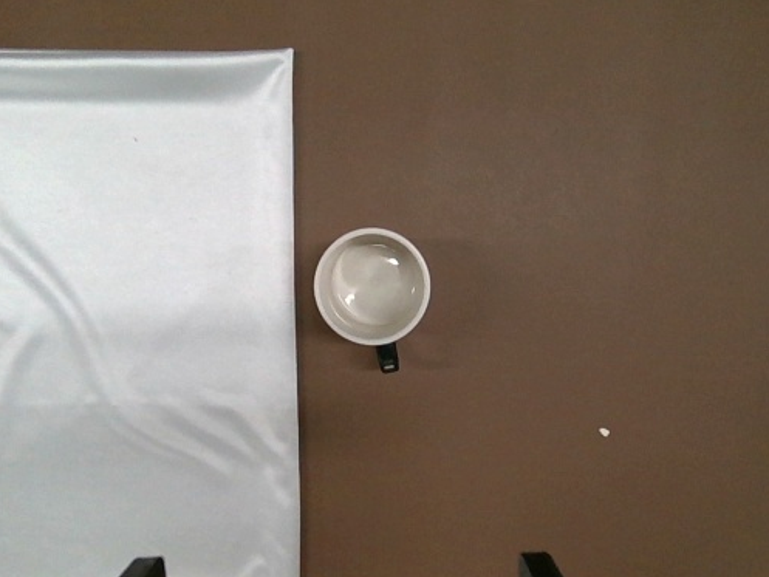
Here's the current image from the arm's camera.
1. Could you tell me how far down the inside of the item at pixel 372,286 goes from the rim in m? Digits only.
0.07
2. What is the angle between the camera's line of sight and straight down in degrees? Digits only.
4
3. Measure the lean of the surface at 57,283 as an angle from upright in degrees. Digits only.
89
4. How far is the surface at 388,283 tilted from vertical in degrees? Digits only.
88
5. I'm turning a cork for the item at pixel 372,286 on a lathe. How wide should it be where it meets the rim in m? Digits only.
0.09
